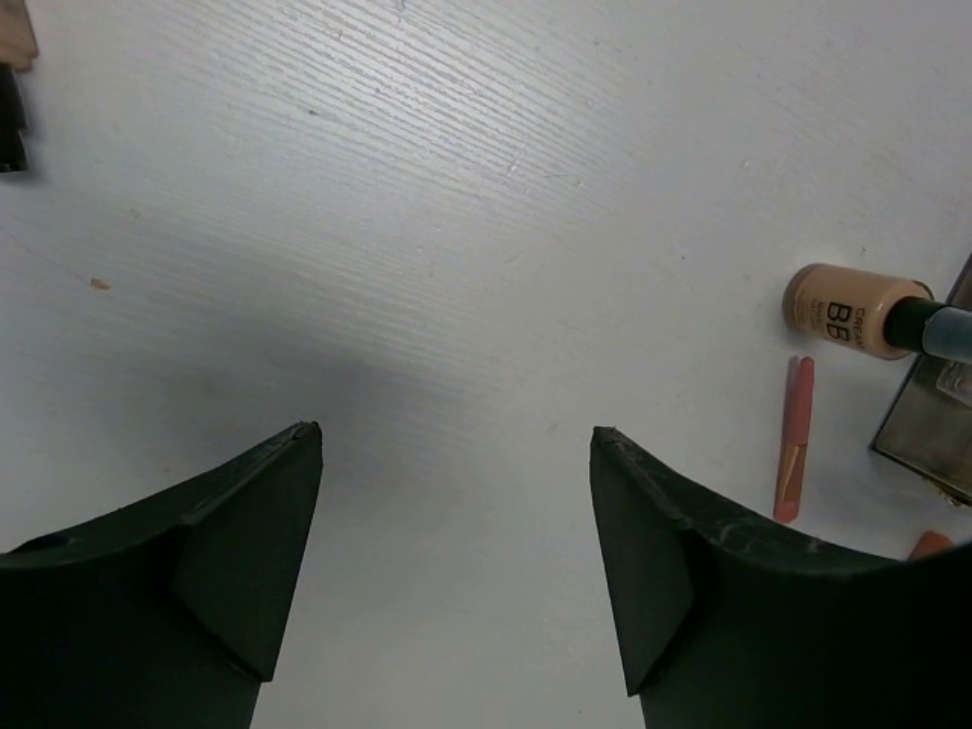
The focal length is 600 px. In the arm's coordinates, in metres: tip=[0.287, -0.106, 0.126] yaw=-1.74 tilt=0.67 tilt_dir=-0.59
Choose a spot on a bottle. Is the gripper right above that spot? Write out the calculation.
Bottle: at (886, 318)
Spot straight below the gripper: (381, 337)
Gap right in the image ≈ 0.210 m
Gap up in the image ≈ 0.007 m
Image right, in the arm's axes = (cos(yaw), sin(yaw)) = (cos(-1.74), sin(-1.74)) = (-0.168, -0.986)
Image up, in the arm's axes = (-sin(yaw), cos(yaw)) = (0.986, -0.168)
Move = gap right × image right + gap up × image up = 0.210 × (-0.168, -0.986) + 0.007 × (0.986, -0.168) = (-0.028, -0.208) m
Goal = tip + move = (0.287, -0.106) + (-0.028, -0.208) = (0.259, -0.314) m
Length of the move = √((-0.028)² + (-0.208)²) = 0.210 m
Lined up (within 0.02 m)? 0.210 ≥ 0.02, so no
